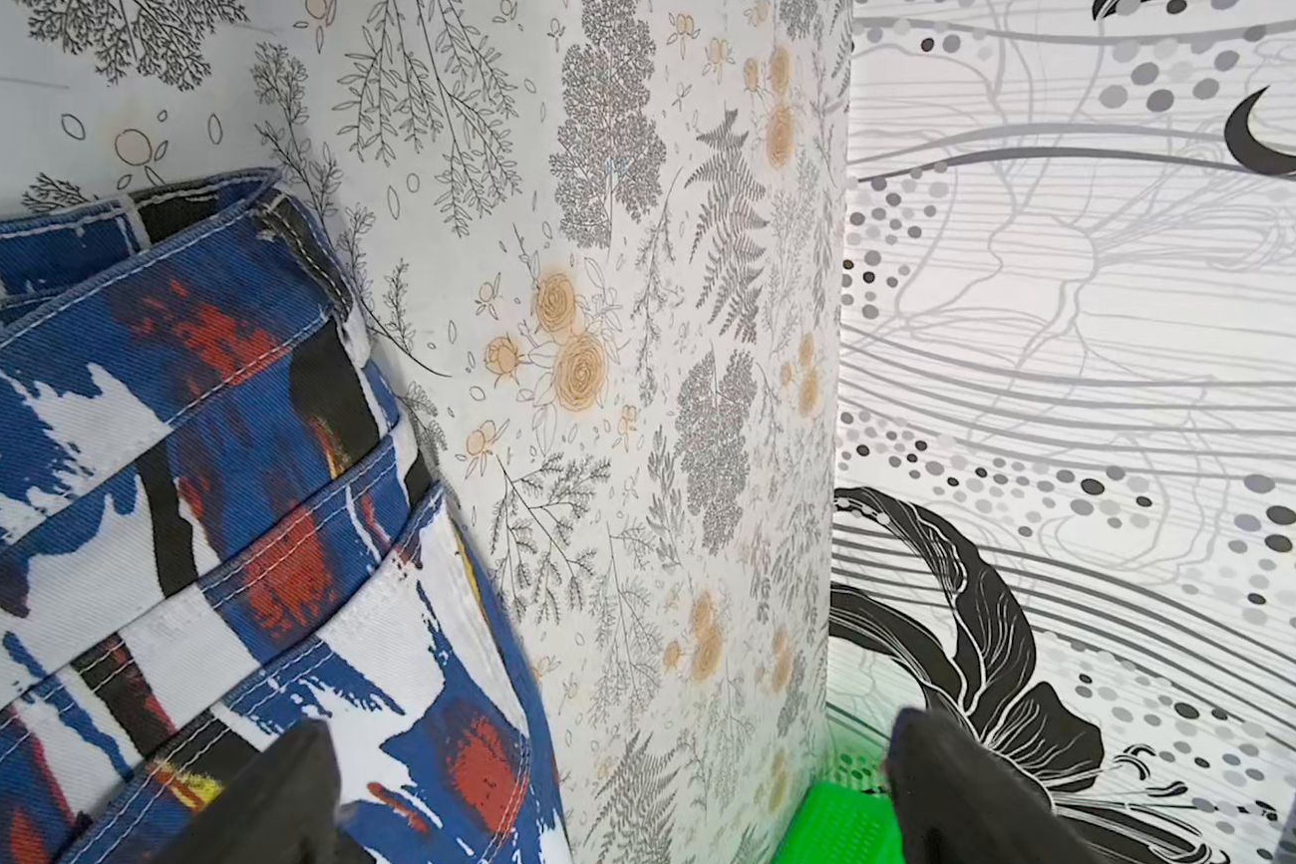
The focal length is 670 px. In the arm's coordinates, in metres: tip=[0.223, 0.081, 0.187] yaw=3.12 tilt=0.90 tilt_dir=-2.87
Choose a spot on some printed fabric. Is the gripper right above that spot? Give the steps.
Printed fabric: pixel (49, 521)
Going straight down, the gripper lands at: (190, 468)
Error right in the picture ≈ -0.031 m
Error up in the picture ≈ -0.005 m
Picture right, in the arm's axes = (cos(yaw), sin(yaw)) = (cos(3.12), sin(3.12)) = (-1.000, 0.022)
Picture up, in the arm's axes = (-sin(yaw), cos(yaw)) = (-0.022, -1.000)
Move = error right × picture right + error up × picture up = -0.031 × (-1.000, 0.022) + (-0.005) × (-0.022, -1.000) = (0.031, 0.004) m
New position = tip + move = (0.223, 0.081) + (0.031, 0.004) = (0.254, 0.085) m
Length of the move = √(0.031² + 0.004²) = 0.031 m
Lined up (within 0.02 m)? 0.031 ≥ 0.02, so no
